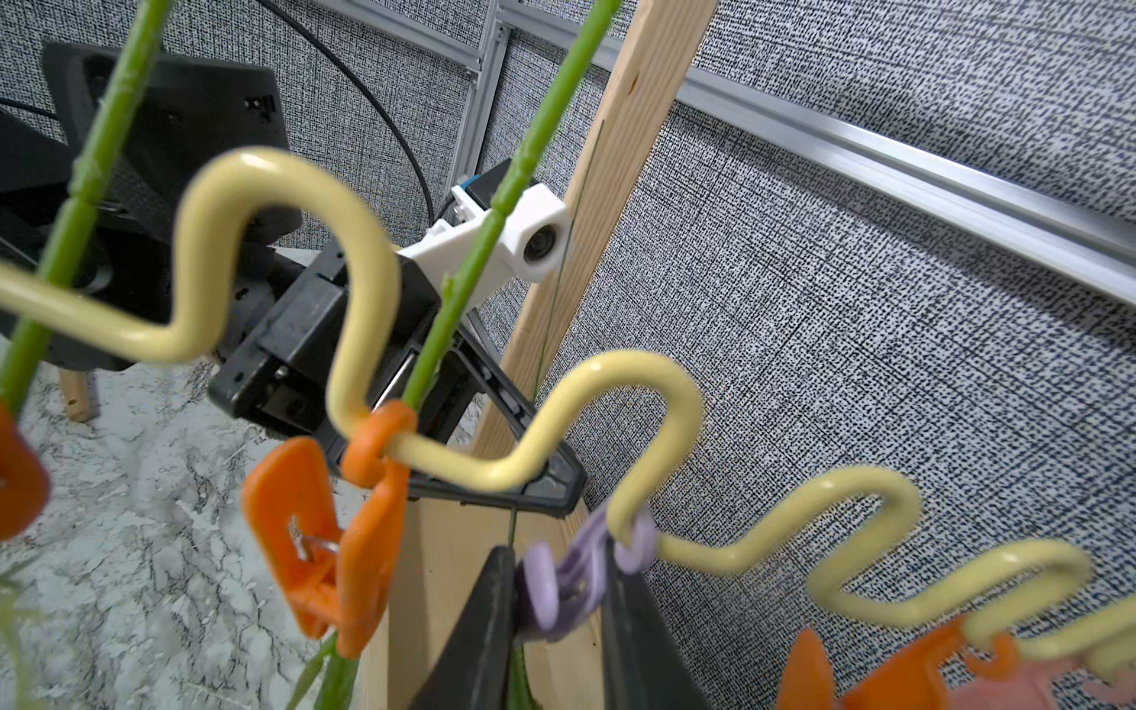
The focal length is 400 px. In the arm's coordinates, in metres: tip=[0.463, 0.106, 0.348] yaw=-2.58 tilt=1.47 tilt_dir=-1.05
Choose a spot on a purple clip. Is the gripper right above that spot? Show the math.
Purple clip: pixel (550, 602)
Where the gripper would land: (557, 572)
Error right in the image ≈ -0.004 m
Error up in the image ≈ -0.010 m
Image right, in the arm's axes = (cos(yaw), sin(yaw)) = (cos(-2.58), sin(-2.58)) = (-0.846, -0.533)
Image up, in the arm's axes = (-sin(yaw), cos(yaw)) = (0.533, -0.846)
Move = error right · image right + error up · image up = -0.004 · (-0.846, -0.533) + (-0.010) · (0.533, -0.846) = (-0.002, 0.011) m
Goal = tip + move = (0.463, 0.106) + (-0.002, 0.011) = (0.461, 0.117) m
Distance to move = √((-0.002)² + 0.011²) = 0.011 m
Lined up (within 0.02 m)? 0.011 < 0.02, so yes
